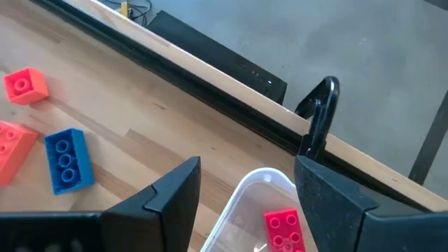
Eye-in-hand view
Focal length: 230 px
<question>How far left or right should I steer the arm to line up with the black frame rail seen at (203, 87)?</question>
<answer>3.9cm to the left.</answer>
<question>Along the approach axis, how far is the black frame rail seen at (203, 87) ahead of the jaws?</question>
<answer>16.3cm.</answer>
